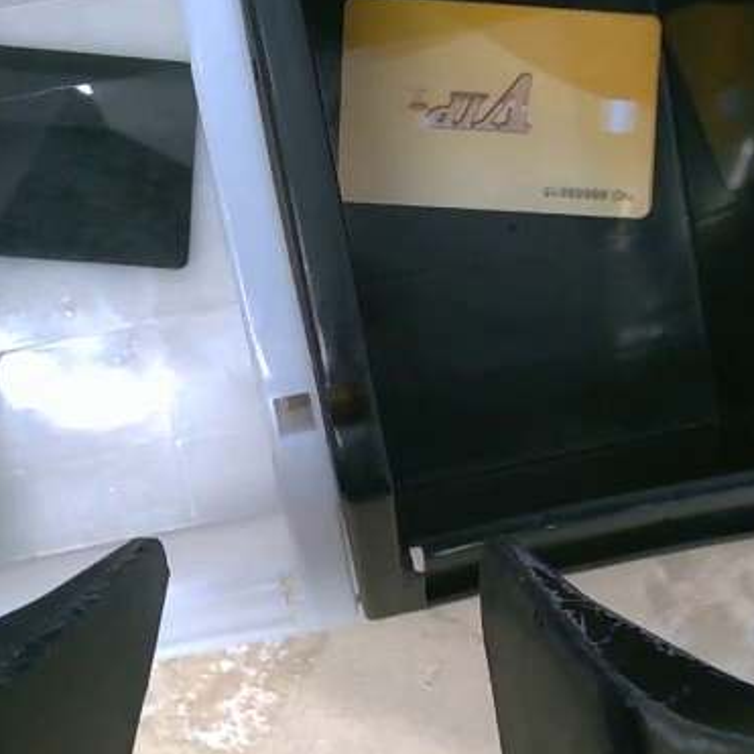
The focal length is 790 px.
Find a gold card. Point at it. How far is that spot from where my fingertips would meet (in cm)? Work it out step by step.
Where the fingertips would meet: pixel (320, 554), depth ≈ 14.8 cm
Gold card: pixel (490, 108), depth ≈ 21.6 cm
Forward = object depth - fingertip depth = 21.6 - 14.8 = 6.8 cm
Right of the fingertips ≈ 4.3 cm
Down from the fingertips ≈ -11.0 cm
Distance = √(forward² + right² + down²) = √(6.8² + 4.3² + (-11.0)²) = 13.6 cm
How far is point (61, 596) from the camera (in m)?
0.109
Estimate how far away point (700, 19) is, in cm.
19.6
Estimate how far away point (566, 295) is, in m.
0.219
